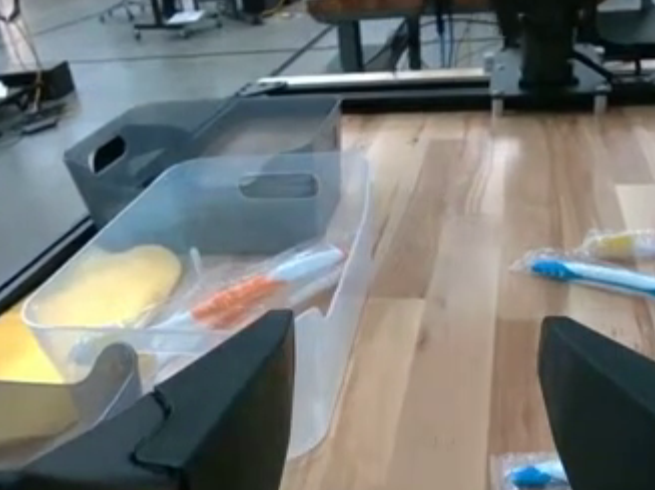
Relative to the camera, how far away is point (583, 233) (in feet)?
1.492

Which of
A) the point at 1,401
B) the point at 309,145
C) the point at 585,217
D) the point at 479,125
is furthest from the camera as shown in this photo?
the point at 479,125

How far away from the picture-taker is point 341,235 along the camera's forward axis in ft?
1.480

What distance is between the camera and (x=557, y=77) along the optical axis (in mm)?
687

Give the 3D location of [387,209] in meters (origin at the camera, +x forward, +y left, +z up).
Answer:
(0.532, -0.050, 0.030)

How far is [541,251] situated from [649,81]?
0.350m

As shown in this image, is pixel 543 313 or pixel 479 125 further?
pixel 479 125

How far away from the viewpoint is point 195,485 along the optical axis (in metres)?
0.061

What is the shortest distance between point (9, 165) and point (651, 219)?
363.1 centimetres

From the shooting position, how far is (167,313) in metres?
0.434

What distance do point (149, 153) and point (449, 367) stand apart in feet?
1.171

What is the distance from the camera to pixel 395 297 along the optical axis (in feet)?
1.363

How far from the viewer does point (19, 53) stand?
165.51 inches

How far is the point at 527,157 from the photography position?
58.7 cm

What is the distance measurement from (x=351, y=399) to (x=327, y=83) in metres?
0.567

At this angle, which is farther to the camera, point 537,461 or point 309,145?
point 309,145

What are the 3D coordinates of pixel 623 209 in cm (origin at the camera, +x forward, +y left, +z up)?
(47.7, -22.4, 2.7)

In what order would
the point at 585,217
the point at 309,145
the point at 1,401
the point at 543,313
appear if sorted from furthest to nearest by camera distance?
1. the point at 309,145
2. the point at 585,217
3. the point at 543,313
4. the point at 1,401

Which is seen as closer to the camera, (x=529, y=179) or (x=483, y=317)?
(x=483, y=317)

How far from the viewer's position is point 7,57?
13.837 ft

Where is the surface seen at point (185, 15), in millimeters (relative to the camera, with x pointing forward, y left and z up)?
(4981, 1074, 1752)

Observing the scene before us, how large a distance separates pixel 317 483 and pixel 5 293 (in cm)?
27.6

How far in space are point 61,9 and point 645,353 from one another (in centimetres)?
546.6
